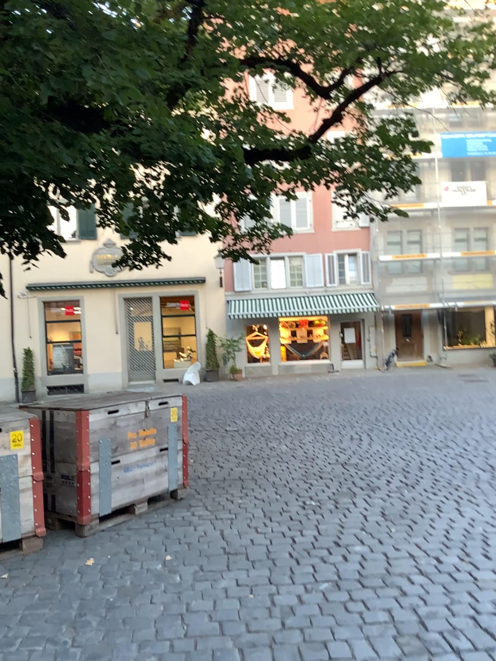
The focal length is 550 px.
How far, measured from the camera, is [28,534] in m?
3.80

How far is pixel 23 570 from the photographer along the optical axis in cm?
346

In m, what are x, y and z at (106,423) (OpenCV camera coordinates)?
(-1.12, 0.79, 4.34)

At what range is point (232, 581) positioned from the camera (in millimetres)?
3207

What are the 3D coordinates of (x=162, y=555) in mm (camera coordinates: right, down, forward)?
(-554, 1527, 3605)

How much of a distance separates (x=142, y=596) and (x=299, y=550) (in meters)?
1.09

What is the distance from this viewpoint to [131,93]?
11.7ft

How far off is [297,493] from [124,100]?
343cm

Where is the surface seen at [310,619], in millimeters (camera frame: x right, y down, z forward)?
(319, 1498, 2766)

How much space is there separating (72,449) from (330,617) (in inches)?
91.7

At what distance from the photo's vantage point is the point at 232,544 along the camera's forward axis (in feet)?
12.3

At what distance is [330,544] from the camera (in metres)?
3.68

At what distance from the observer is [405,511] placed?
14.0 ft

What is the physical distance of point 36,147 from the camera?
4.02 m

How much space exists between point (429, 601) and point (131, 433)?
8.61ft

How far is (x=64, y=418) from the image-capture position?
168 inches
